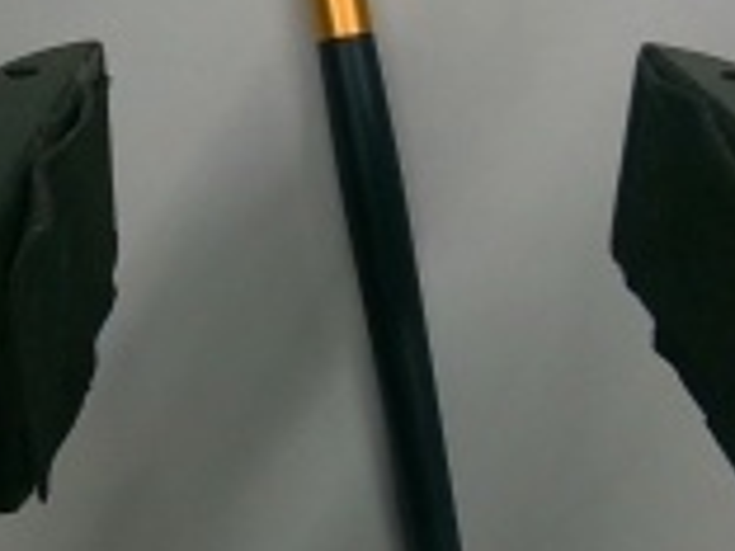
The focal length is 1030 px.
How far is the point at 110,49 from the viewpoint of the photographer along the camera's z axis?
131 mm

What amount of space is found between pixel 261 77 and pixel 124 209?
2.5 centimetres

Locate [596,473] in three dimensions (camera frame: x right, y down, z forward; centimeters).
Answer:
(3.2, 2.8, 15.2)

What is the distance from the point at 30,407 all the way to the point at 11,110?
0.027 metres

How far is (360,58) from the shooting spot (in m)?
0.131

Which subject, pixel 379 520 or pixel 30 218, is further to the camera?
pixel 379 520

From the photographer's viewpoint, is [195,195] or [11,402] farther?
[195,195]

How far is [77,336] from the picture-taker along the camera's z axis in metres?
0.091

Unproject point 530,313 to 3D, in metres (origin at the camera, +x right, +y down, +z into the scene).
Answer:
(0.023, 0.005, 0.147)

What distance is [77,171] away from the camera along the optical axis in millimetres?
90

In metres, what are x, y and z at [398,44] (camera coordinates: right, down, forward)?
(0.004, -0.032, 0.138)

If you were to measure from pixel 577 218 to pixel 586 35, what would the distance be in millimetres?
26

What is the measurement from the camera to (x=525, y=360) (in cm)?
14.8

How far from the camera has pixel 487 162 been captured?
143 mm

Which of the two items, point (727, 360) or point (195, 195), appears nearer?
point (727, 360)

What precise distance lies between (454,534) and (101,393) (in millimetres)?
52

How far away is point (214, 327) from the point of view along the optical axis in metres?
0.138

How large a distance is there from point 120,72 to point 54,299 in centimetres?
5.5

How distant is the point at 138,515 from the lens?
0.139m

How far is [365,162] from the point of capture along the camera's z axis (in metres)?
0.133
